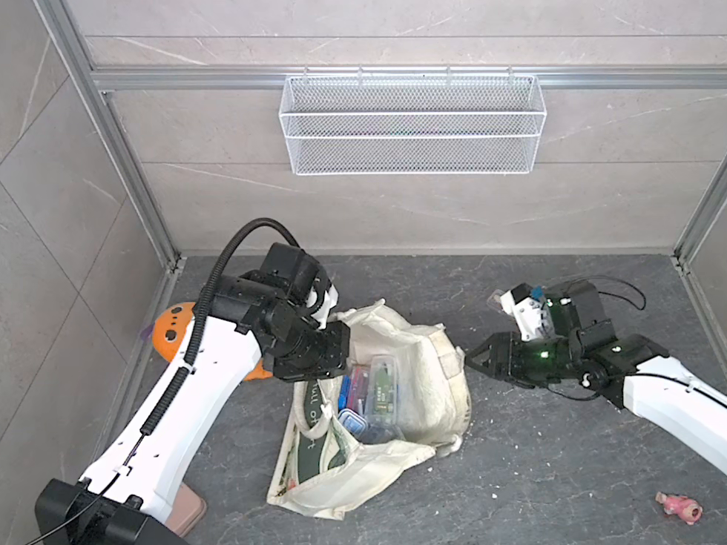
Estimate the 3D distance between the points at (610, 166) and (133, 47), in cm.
90.7
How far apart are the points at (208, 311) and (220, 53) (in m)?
0.59
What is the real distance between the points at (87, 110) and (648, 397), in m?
1.00
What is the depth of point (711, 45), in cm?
91.2
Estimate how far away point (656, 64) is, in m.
0.93
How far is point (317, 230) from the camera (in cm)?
120.9
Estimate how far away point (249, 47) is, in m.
0.91
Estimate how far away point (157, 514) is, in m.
0.43
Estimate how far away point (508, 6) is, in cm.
85.6
